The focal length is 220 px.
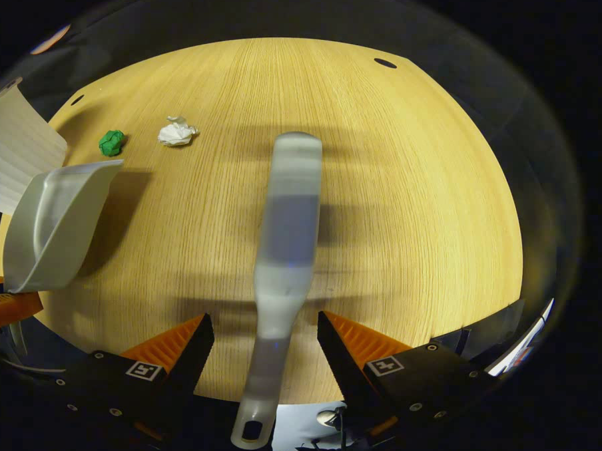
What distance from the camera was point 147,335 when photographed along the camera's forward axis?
5.21 inches

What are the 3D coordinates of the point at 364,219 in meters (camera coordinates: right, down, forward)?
(0.057, -0.006, 0.185)

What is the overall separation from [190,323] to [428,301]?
8.35 inches

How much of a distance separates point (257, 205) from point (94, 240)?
18.7 centimetres

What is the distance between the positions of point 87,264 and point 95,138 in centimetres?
21.5

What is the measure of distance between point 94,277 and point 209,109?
0.26 meters

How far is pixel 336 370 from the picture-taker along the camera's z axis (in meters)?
0.10

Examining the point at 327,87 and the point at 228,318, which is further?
the point at 327,87

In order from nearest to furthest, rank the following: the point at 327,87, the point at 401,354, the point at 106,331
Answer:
the point at 401,354, the point at 106,331, the point at 327,87

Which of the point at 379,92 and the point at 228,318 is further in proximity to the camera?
the point at 379,92

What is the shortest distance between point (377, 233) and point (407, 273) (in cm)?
5.3

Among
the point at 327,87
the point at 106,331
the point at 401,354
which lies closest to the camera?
the point at 401,354

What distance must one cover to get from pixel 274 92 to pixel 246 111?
5.3 cm

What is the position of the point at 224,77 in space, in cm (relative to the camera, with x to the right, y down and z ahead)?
(-9.4, -24.3, 22.0)

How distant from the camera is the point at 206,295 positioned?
153 millimetres

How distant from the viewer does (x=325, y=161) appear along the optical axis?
19.6 centimetres

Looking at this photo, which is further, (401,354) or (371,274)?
(371,274)

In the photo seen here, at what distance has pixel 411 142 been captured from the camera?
21.9cm

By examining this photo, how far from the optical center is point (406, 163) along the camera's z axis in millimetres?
209

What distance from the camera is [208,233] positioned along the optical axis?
168 mm

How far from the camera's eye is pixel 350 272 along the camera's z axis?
0.561ft

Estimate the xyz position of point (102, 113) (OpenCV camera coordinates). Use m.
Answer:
(-0.325, -0.229, 0.191)

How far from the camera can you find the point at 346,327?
122 millimetres
